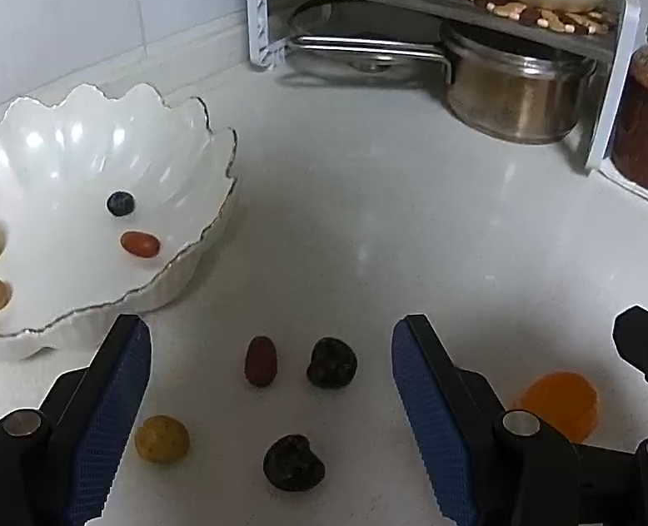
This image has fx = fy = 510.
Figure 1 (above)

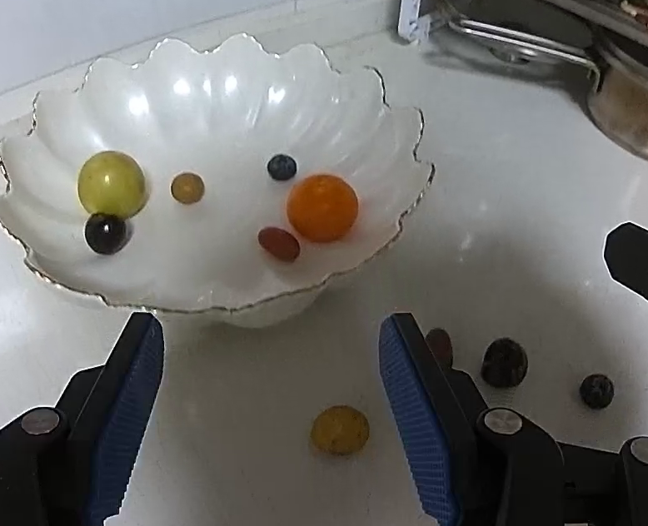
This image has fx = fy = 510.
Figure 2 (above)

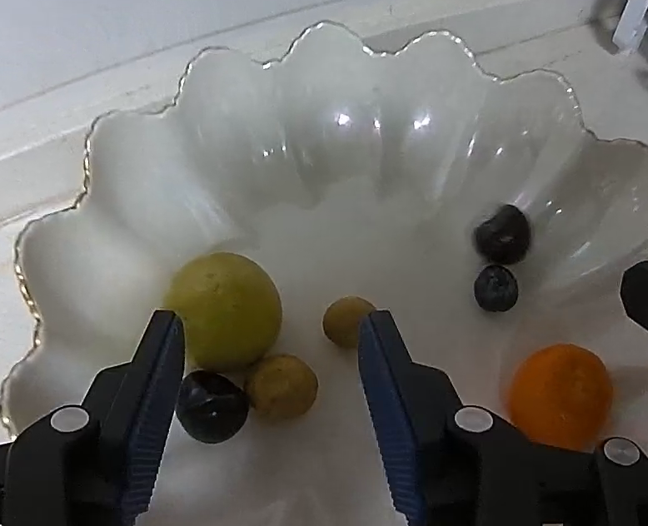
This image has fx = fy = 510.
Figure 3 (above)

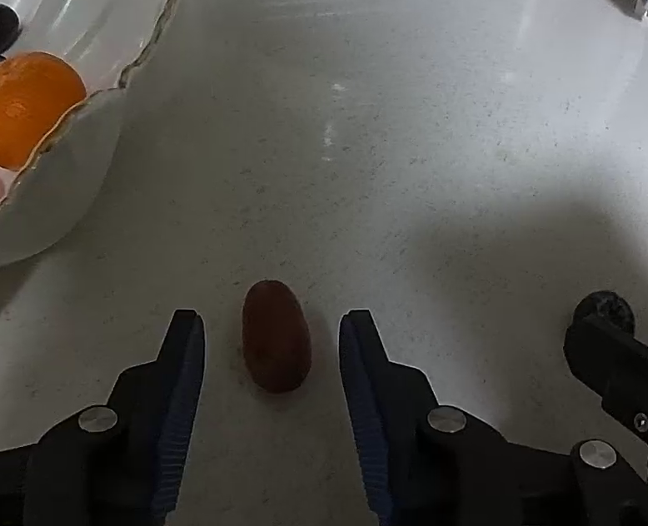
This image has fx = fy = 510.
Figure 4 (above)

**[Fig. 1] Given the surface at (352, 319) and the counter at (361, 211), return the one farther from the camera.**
The counter at (361, 211).

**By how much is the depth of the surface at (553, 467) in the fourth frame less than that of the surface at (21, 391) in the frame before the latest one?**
6.6 centimetres.

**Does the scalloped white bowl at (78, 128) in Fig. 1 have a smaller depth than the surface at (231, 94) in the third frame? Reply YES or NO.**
NO.

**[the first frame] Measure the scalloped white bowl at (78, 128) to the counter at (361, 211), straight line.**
Approximately 25.7 centimetres.

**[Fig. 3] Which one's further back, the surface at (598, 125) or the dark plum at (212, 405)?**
The surface at (598, 125).

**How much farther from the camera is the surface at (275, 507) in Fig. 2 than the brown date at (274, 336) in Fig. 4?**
9.6 centimetres.

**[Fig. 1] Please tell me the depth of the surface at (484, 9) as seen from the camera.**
Approximately 40.3 centimetres.

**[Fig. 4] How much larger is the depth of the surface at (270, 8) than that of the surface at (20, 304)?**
Approximately 10.9 centimetres.

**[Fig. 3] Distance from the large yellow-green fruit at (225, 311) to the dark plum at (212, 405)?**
Approximately 3.5 centimetres.

